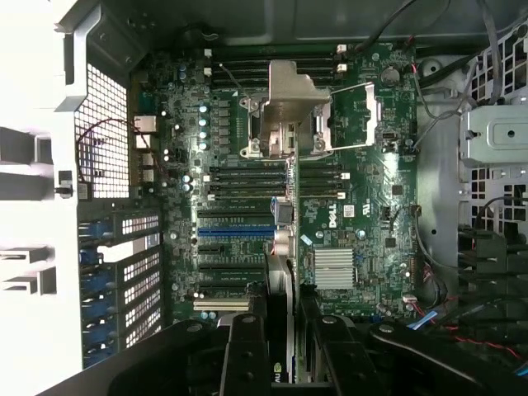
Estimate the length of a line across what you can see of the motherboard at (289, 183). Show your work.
Physical size ≈ 29.9 cm
Endpoints: (142, 187), (415, 181)
Size in the image = √((415 − 142)² + (187 − 181)²) = 273 px
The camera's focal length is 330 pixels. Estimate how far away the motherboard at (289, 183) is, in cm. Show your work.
Depth = focal length × physical size / size in the image = 330 × 29.9 / 273 = 36.1 cm
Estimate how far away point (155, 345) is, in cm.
9.1
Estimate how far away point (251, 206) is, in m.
0.36
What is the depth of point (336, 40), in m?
0.35
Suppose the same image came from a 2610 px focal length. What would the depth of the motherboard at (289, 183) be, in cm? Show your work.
Depth = focal length × physical size / size in the image = 2610 × 29.9 / 273 = 285.9 cm
